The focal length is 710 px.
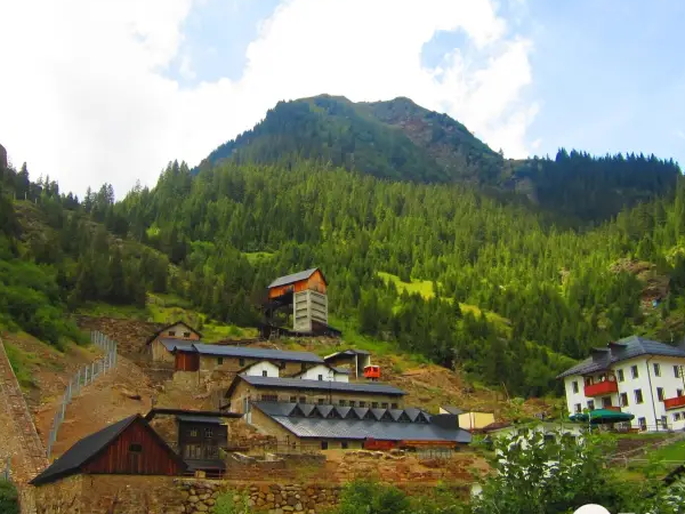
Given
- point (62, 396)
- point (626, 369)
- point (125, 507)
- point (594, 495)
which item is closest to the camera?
point (594, 495)

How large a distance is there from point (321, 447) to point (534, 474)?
3236 centimetres

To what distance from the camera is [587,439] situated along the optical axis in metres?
12.7

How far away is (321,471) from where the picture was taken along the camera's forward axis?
34.2m

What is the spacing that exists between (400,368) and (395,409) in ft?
67.2

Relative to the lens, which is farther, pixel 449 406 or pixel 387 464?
pixel 449 406

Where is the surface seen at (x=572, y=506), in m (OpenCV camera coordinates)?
(3.75, 4.07, 11.95)

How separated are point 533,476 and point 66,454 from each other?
2405 cm

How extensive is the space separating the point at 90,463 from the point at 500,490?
59.4ft

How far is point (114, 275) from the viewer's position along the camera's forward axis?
7658 cm

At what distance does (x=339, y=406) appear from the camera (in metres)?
54.1

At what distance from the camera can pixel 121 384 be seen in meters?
50.8

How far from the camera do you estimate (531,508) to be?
12.1 metres

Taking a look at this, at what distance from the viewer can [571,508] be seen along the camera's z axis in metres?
11.9

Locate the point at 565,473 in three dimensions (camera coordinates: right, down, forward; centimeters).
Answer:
(375, 365, 1231)

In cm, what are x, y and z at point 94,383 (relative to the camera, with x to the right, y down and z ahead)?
(-1725, 875, 4896)

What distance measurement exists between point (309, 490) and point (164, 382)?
30494 millimetres

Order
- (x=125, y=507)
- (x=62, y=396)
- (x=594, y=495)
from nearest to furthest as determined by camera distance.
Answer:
(x=594, y=495) → (x=125, y=507) → (x=62, y=396)

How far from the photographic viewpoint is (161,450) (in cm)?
2824

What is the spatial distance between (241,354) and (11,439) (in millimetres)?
27197

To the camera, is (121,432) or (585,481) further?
(121,432)

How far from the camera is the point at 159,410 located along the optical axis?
37625 mm

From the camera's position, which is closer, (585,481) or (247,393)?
(585,481)
